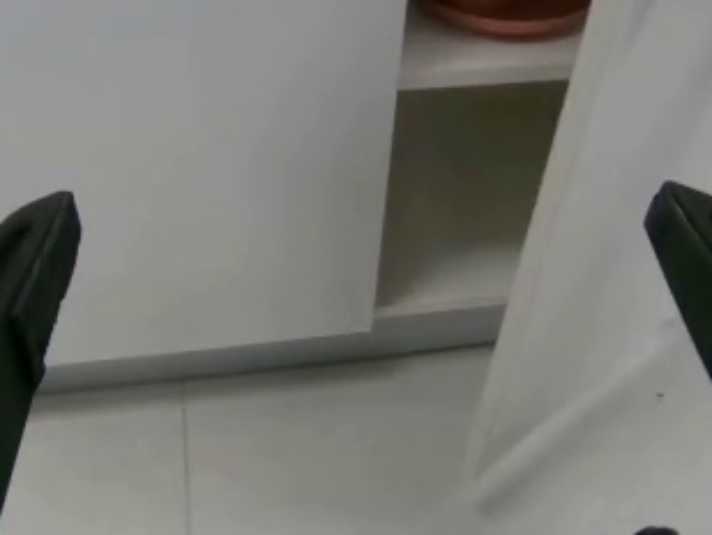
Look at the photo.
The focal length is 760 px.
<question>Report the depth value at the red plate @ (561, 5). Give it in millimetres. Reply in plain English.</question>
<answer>The depth of the red plate @ (561, 5) is 724mm.</answer>
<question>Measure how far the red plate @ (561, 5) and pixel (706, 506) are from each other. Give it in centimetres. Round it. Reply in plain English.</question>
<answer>The direct distance between the red plate @ (561, 5) and pixel (706, 506) works out to 54cm.</answer>
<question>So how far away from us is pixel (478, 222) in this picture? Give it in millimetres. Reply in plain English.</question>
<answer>Pixel (478, 222) lies at roughly 932mm from the camera.</answer>
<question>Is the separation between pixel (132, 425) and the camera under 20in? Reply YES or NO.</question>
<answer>NO</answer>
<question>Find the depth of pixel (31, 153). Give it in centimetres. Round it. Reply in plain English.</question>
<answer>From the viewpoint of this photo, pixel (31, 153) is 59cm away.</answer>
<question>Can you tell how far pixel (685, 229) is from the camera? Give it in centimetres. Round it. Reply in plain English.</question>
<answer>From the lens, pixel (685, 229) is about 12cm away.</answer>
